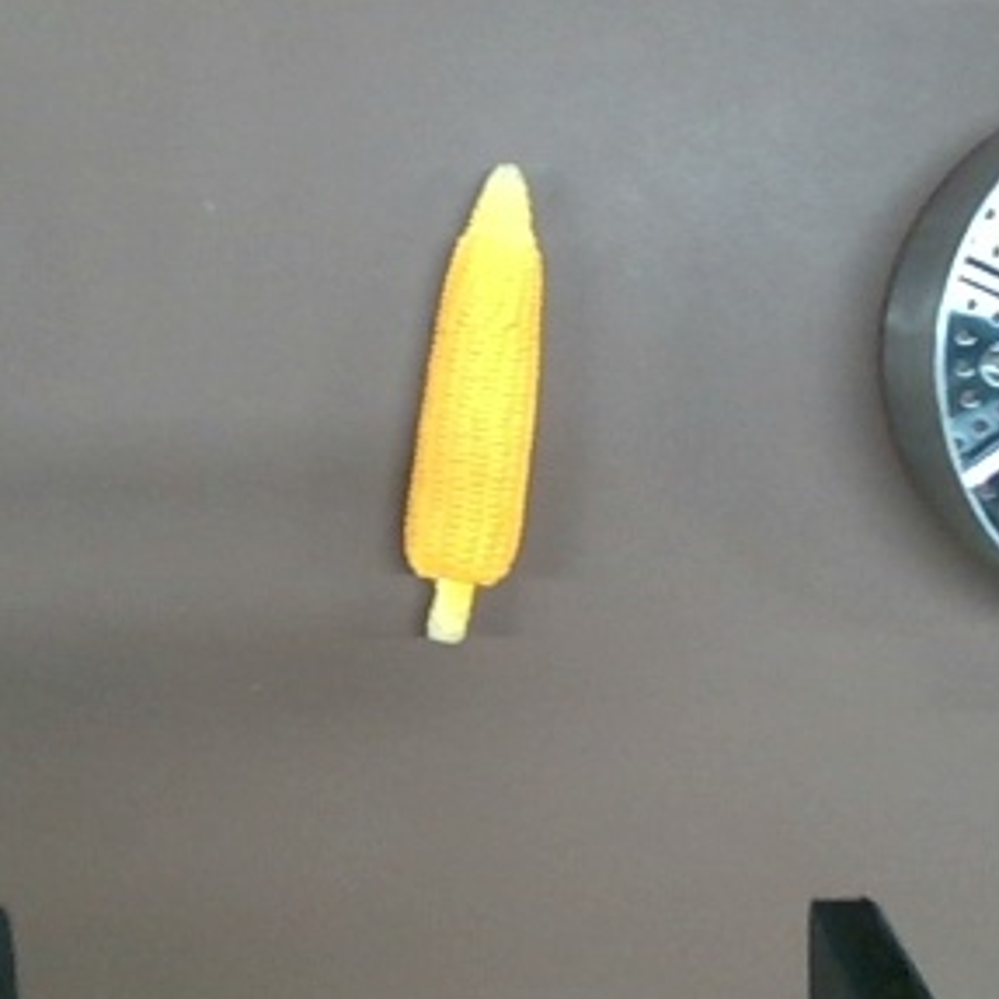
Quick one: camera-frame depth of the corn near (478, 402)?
Close to 0.557 m.
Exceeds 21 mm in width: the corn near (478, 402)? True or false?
true
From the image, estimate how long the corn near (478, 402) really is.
I make the corn near (478, 402) about 0.207 m.
